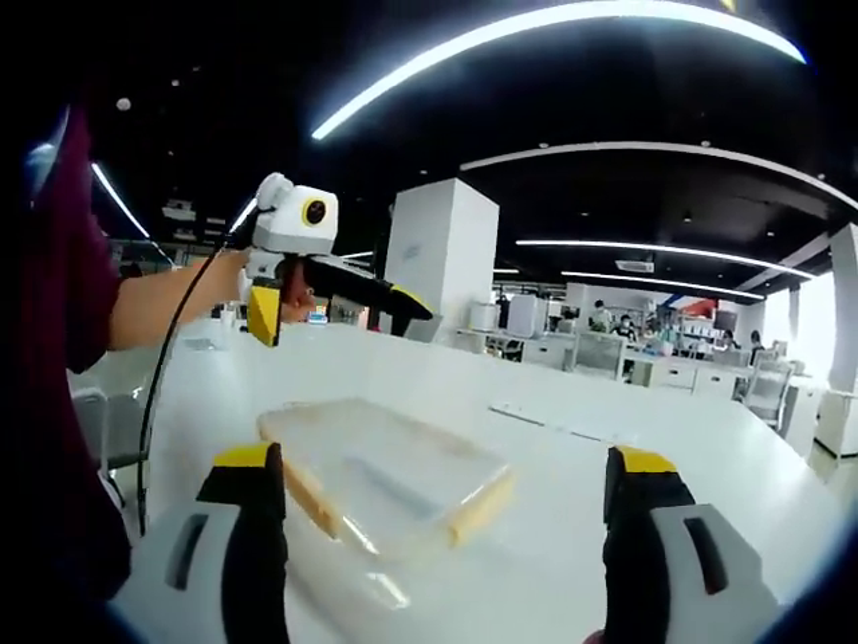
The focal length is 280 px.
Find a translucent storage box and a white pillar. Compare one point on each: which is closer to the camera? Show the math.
Translucent storage box: pixel (394, 486), depth ≈ 14.8 cm
White pillar: pixel (445, 222), depth ≈ 322.8 cm
Compare the depths: 14.8 < 322.8
Answer: translucent storage box
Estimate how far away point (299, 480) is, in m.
0.14
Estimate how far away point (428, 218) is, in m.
3.40
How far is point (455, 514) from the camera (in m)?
0.13
